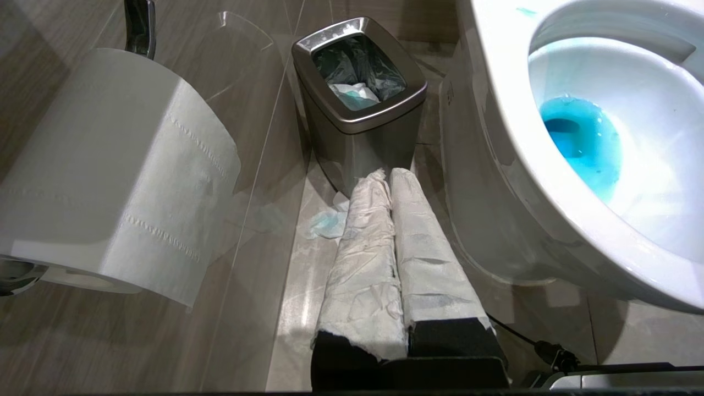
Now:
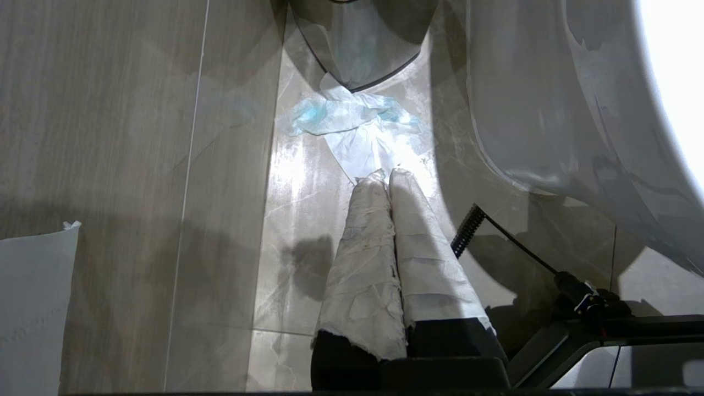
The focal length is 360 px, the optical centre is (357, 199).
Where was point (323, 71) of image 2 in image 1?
[335, 191]
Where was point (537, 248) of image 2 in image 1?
[523, 334]
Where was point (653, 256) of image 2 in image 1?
[633, 338]
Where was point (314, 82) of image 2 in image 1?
[329, 199]
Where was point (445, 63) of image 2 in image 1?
[427, 187]
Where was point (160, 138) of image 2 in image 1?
[234, 201]
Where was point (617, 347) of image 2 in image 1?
[583, 376]
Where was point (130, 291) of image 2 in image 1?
[203, 291]
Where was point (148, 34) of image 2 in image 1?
[240, 142]
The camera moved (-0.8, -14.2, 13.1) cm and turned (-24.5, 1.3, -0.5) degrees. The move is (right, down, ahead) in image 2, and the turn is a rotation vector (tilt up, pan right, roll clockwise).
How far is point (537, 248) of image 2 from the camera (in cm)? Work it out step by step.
Same point in image 1: (523, 334)
Lens distortion: small
Without the rotation = (523, 334) rotated by (24.5, -1.3, 0.5) degrees = (503, 175)
Parallax in y = 175 - 248 = -73 px
Pixels from centre = 175 - 199 = -24 px
Depth = (focal length * move down - pixels from centre * move ahead) / parallax = (360 * (-14.2) - (-24) * 13.1) / (-73) = (-5112 - (-314.4)) / (-73) = -4797.6 / (-73) = 65.7 cm
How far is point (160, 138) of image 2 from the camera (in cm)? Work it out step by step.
Same point in image 1: (234, 201)
Lens distortion: small
Without the rotation = (234, 201) rotated by (24.5, -1.3, 0.5) degrees = (213, 35)
Parallax in y = 35 - 138 = -103 px
Pixels from centre = 35 - 199 = -164 px
Depth = (focal length * move down - pixels from centre * move ahead) / parallax = (360 * (-14.2) - (-164) * 13.1) / (-103) = (-5112 - (-2148.4)) / (-103) = -2963.6 / (-103) = 28.8 cm
